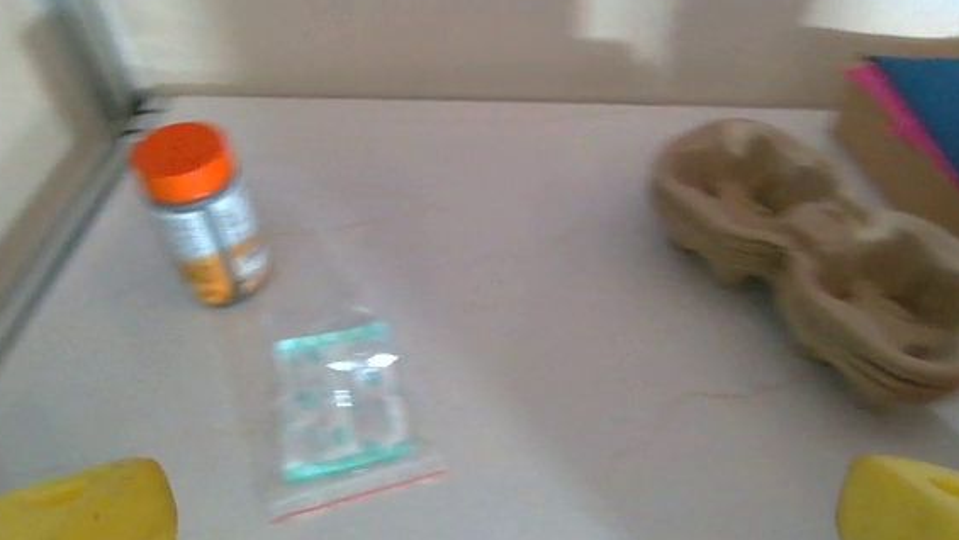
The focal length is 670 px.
Query: Whats the length of the orange-capped bottle @ (182, 163)
I need it in cm.
Result: 11.5
Query: What does the orange-capped bottle @ (182, 163) measure across? I need it in cm.
Result: 4.9
